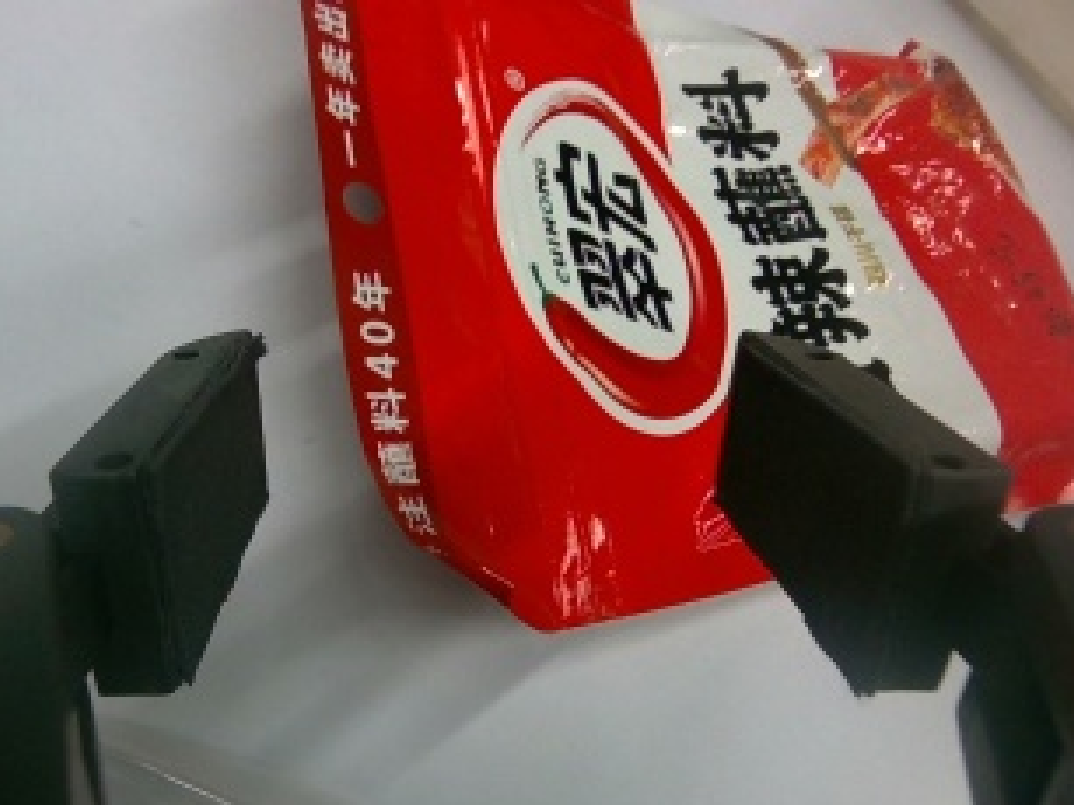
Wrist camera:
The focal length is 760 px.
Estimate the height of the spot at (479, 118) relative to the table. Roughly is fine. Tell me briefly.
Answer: Measured up from the table, the spot at (479, 118) is at 2 cm.
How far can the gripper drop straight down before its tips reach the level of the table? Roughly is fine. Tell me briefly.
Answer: To bring its tips level with the table, the hand must descend 4 cm.
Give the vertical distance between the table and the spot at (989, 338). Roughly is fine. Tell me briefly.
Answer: Measured up from the table, the spot at (989, 338) is at 2 cm.
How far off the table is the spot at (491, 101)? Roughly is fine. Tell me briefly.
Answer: Relative to the table, the height of the spot at (491, 101) is 2 cm.
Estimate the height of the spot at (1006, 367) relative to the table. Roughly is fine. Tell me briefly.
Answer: Measured up from the table, the spot at (1006, 367) is at 2 cm.
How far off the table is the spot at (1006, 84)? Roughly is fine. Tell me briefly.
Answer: Relative to the table, the height of the spot at (1006, 84) is 0 cm.
